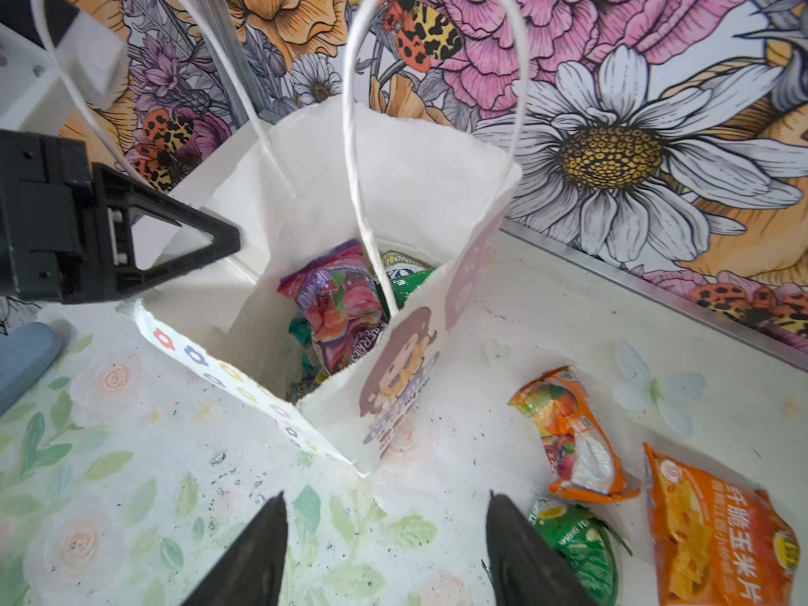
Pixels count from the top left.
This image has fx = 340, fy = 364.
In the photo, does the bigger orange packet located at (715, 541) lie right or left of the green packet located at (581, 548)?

Right

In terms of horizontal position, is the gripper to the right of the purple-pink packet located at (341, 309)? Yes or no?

Yes

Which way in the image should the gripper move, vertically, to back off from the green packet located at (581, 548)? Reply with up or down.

Up

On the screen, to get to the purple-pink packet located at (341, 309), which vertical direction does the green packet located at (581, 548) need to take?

Up

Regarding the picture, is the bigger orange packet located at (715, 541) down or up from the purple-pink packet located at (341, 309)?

Down

